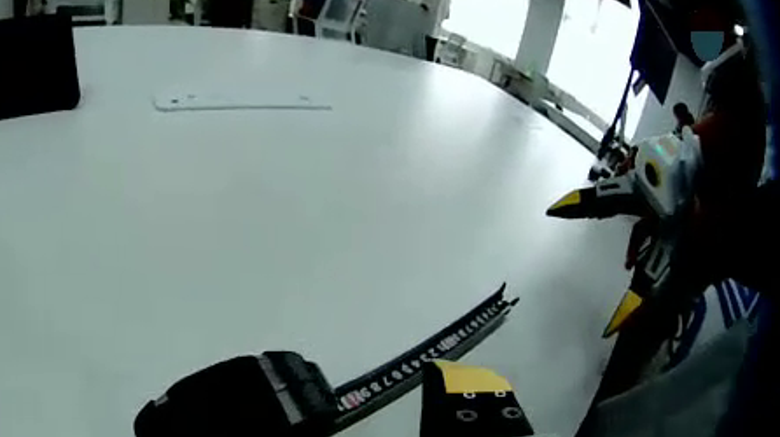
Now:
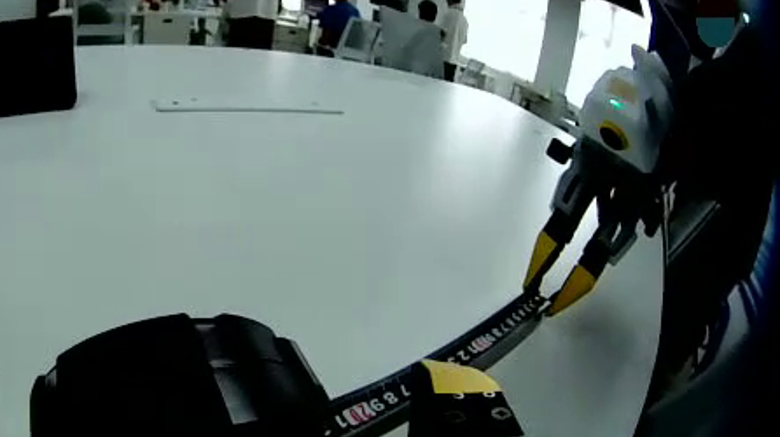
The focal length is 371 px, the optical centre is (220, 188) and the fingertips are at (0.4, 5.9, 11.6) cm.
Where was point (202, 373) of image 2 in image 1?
[268, 395]
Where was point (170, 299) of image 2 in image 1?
[185, 297]
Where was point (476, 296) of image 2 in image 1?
[452, 287]
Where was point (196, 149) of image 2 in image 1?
[201, 154]
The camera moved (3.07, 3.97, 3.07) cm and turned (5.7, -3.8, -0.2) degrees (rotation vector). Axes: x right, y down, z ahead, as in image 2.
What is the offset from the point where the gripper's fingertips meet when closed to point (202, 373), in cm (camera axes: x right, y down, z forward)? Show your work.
Match in image 1: (268, 395)
Lens distortion: too large to triangulate
Depth by eye ≈ 7.2 cm
Right of the camera ≈ -0.4 cm
Down from the camera ≈ 3.9 cm
From the fingertips = (right, down, depth) - fingertips = (-0.4, 3.9, 7.2) - (0.4, 5.9, 11.6) = (-0.8, -2.0, -4.4) cm
Is that point where the fingertips would close? no
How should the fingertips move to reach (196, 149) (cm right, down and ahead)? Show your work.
Match in image 1: (201, 154)
Lens distortion: small
Without the rotation = (201, 154) rotated by (-5.7, 3.8, 0.2) degrees = (226, 191)
Disparity in y = 191 - 149 = 42 px
Pixels from centre = 191 - 188 = 3 px
Depth = (focal length × move down - pixels from centre × move ahead) / disparity = (371 × 3.97 - 3 × 3.07) / 42 = (1472.87 - 9.21) / 42 = 1463.66 / 42 = 34.8 cm
Right of the camera = (x - centre x) × depth / focal length = (196 - 220) × 34.8 / 371 = -2.3 cm
Down from the camera = (y - centre y) × depth / focal length = (149 - 188) × 34.8 / 371 = -3.7 cm
From the fingertips = (right, down, depth) - fingertips = (-2.3, -3.7, 34.8) - (0.4, 5.9, 11.6) = (-2.7, -9.6, 23.2) cm
Is that point where the fingertips would close? no
